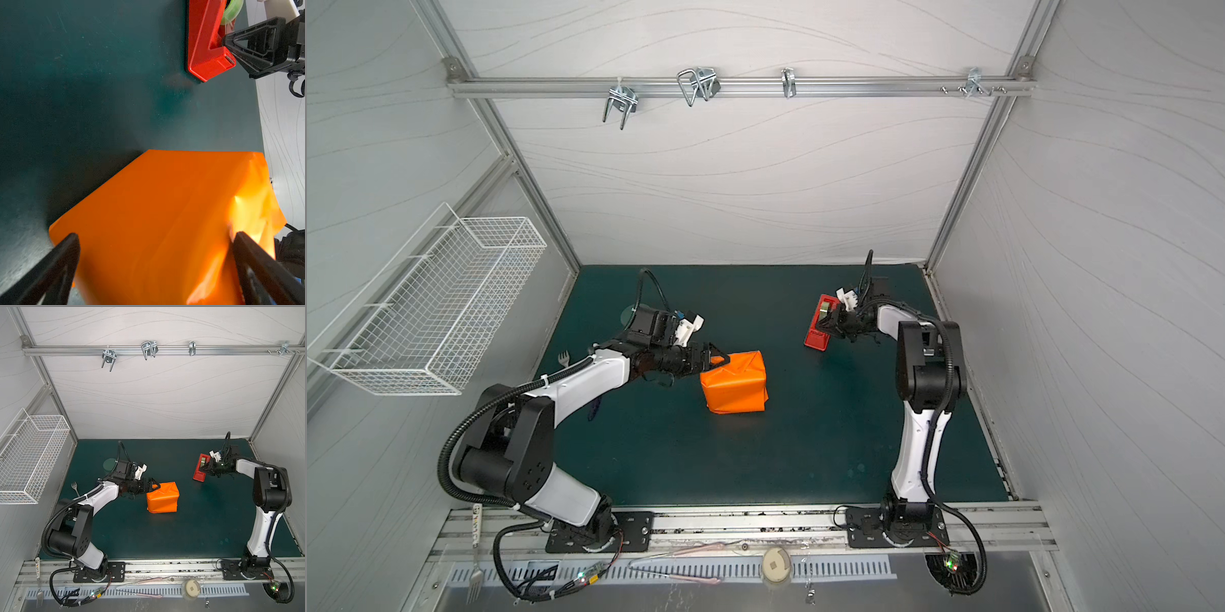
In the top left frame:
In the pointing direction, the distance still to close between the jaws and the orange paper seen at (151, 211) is 2 cm.
